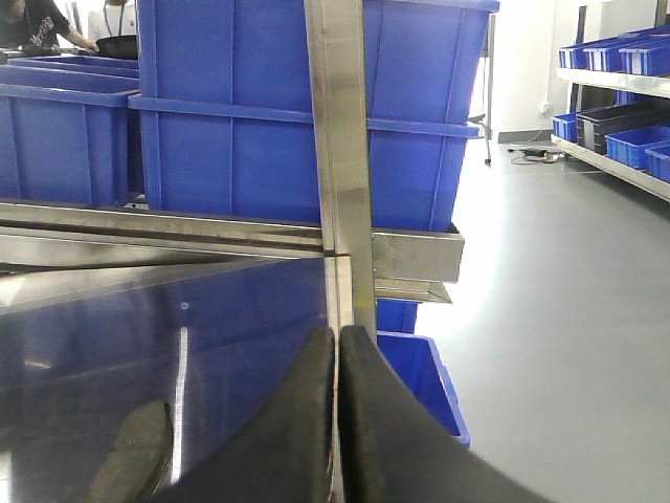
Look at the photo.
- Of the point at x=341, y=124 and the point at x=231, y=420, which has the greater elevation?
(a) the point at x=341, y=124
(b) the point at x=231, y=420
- a
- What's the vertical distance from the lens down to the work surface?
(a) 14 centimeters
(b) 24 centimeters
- b
